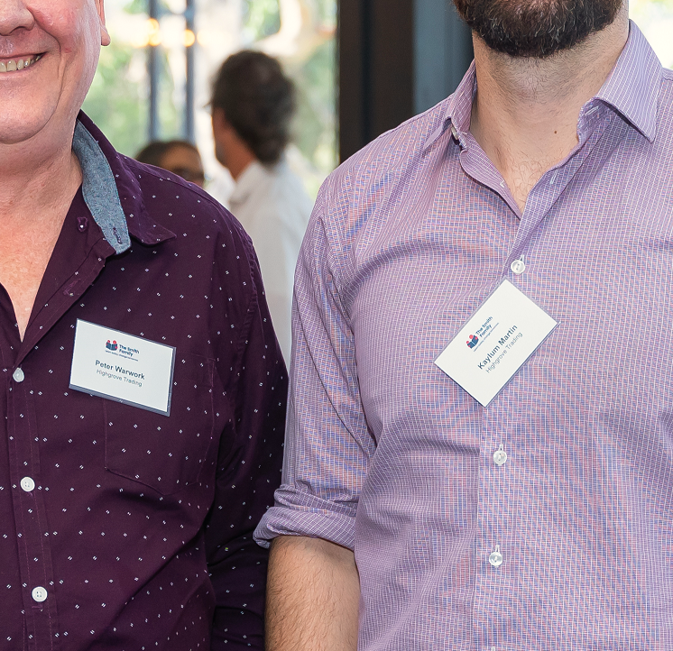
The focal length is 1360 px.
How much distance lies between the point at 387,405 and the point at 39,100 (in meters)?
0.60

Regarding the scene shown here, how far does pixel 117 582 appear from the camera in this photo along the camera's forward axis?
67.6 inches

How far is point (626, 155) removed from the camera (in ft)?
5.59

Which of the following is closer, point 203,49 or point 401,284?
point 401,284

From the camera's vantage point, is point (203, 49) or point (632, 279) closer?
point (632, 279)

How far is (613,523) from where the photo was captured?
1.61m

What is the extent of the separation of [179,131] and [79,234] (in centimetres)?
367

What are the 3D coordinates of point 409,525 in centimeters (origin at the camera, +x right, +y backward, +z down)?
(9, -172, 25)

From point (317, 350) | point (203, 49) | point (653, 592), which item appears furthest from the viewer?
point (203, 49)

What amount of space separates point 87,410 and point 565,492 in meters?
0.60

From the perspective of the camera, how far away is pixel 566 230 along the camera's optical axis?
168 cm

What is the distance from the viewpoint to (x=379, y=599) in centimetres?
176

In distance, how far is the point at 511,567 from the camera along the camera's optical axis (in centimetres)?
163

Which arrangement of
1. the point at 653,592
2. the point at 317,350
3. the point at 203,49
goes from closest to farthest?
the point at 653,592, the point at 317,350, the point at 203,49

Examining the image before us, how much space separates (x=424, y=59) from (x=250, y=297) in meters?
2.45

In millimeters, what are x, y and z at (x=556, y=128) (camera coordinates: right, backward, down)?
(281, -1739, -252)

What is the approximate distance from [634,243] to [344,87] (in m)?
2.80

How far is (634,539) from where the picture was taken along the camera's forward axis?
63.2 inches

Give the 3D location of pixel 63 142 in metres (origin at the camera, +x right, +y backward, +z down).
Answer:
(-0.37, -1.82, -0.25)

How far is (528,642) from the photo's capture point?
162 centimetres

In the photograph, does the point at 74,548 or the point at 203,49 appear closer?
the point at 74,548

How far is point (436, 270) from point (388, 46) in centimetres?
268

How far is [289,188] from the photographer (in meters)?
4.51
